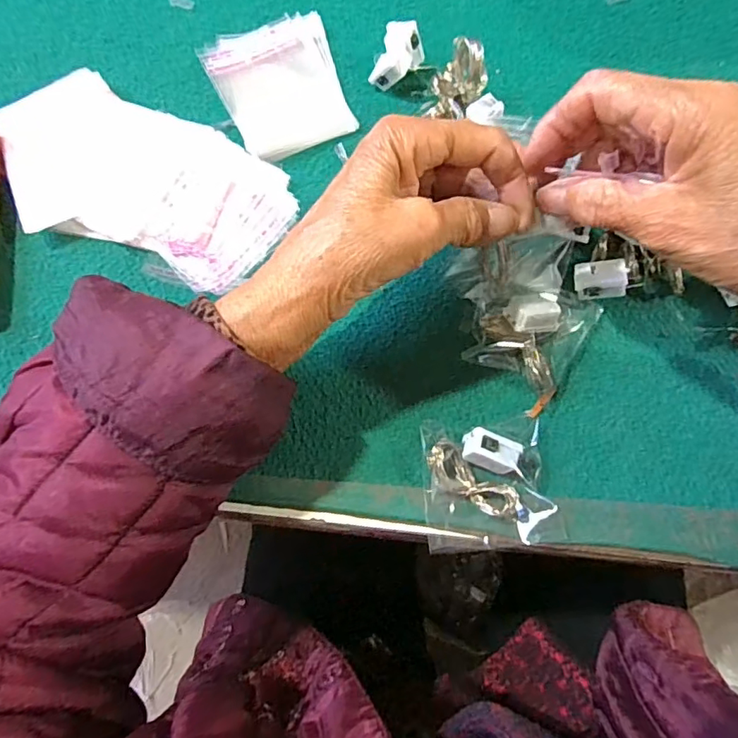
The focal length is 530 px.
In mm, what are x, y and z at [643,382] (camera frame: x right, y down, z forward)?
(153, 7, 299)

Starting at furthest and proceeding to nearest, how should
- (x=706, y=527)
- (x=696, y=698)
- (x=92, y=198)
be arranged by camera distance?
(x=92, y=198) > (x=706, y=527) > (x=696, y=698)

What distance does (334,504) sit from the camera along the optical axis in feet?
0.926

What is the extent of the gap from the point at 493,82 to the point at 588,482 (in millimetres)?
262

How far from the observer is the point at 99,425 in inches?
8.33

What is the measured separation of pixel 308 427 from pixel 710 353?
230mm

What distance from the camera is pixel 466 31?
1.204 feet

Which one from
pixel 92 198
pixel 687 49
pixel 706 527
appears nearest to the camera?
pixel 706 527

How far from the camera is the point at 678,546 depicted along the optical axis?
10.82 inches

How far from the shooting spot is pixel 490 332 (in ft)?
0.963

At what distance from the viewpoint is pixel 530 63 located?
0.359 m

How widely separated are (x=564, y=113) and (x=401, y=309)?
12.9 centimetres

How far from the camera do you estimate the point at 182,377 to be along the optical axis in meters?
0.211

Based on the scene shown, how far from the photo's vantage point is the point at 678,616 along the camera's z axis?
1.316 feet

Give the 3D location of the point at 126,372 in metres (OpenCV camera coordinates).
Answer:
(-0.095, 0.002, 0.209)

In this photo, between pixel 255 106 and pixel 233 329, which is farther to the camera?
pixel 255 106

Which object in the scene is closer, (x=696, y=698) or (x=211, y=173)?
(x=696, y=698)

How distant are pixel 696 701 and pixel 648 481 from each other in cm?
10.9

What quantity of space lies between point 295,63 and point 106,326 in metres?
0.236

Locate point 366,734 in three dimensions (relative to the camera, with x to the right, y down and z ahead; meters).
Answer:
(-0.001, 0.130, 0.191)

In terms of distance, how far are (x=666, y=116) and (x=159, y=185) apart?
0.883ft

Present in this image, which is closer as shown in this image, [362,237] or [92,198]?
[362,237]

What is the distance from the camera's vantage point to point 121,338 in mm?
214
